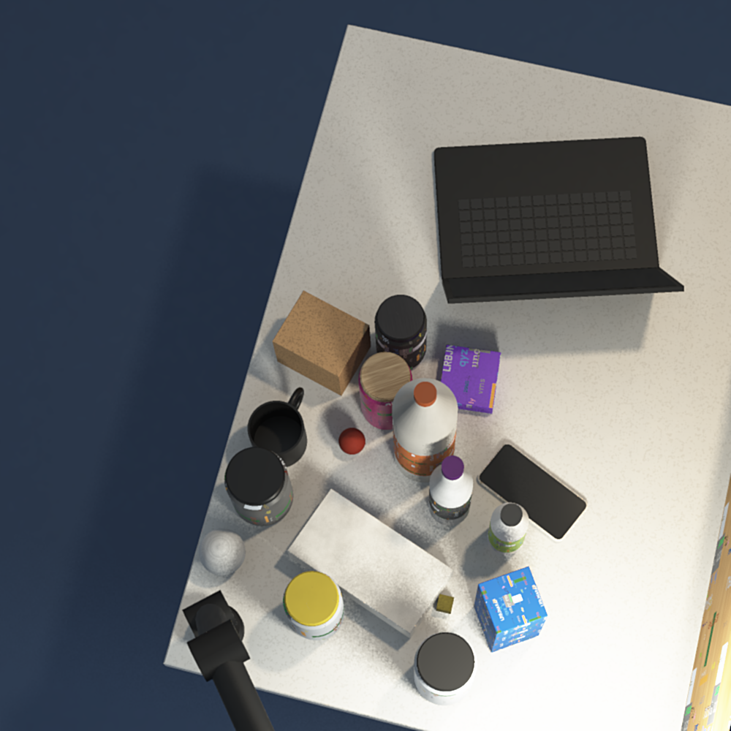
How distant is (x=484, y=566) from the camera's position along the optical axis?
2404 mm

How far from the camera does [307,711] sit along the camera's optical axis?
3136mm

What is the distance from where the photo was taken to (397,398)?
87.85 inches

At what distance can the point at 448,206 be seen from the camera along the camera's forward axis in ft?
8.407

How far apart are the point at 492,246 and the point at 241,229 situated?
100.8 centimetres

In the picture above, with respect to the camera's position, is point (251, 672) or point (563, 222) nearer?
point (251, 672)

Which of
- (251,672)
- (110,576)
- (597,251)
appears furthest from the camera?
(110,576)

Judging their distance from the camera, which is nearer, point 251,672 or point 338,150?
point 251,672

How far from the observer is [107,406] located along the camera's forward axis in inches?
131.07

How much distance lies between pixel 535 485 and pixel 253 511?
416mm

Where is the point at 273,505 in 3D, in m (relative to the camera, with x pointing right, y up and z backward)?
(-0.128, -0.195, -2.331)

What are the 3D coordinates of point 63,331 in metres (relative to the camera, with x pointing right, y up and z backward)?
(-0.611, 0.069, -3.380)

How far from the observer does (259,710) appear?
1.949m

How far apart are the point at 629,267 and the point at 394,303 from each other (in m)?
0.392

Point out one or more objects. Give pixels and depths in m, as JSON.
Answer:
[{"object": "jar", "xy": [401, 329], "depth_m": 2.362}, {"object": "cube", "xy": [445, 604], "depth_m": 2.368}]

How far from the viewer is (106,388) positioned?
3.341 meters

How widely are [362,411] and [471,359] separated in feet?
0.584

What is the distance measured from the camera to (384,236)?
2.563m
